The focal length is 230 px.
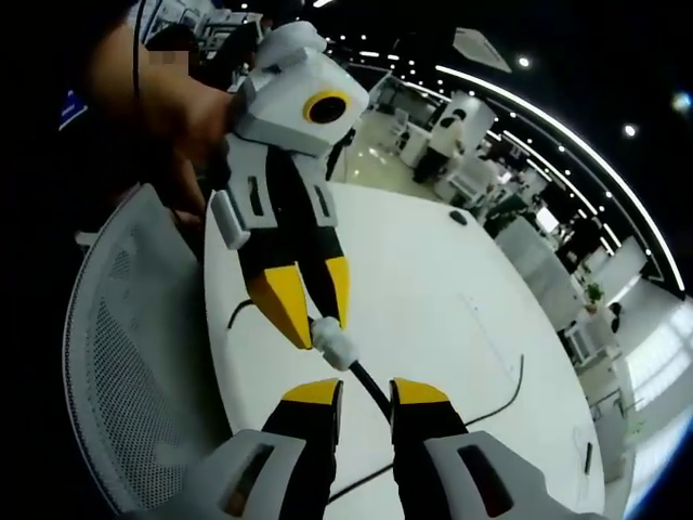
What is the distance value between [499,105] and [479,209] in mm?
3545

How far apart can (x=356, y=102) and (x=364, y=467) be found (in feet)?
1.247

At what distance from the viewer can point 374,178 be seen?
2.814 m

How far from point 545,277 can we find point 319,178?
116.2cm

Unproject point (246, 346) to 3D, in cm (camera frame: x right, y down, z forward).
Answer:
(-15.1, 10.4, 27.6)

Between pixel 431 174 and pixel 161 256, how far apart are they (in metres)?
3.817

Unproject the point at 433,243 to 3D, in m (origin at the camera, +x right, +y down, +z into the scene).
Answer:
(0.241, -0.083, 0.691)

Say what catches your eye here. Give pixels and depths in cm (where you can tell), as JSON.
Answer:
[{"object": "gland", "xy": [331, 340], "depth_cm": 12.0}, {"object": "mesh chair", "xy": [130, 356]}]

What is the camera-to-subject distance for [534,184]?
158.29 inches

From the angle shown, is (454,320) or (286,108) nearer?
(286,108)

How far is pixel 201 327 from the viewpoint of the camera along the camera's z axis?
0.266m

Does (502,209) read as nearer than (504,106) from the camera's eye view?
Yes

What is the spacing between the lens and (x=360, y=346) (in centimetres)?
35.3

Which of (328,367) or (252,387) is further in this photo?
(328,367)

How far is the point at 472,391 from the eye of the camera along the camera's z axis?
0.373 meters

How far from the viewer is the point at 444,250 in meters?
0.690

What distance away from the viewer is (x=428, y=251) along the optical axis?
2.088 ft

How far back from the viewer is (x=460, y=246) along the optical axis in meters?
0.772
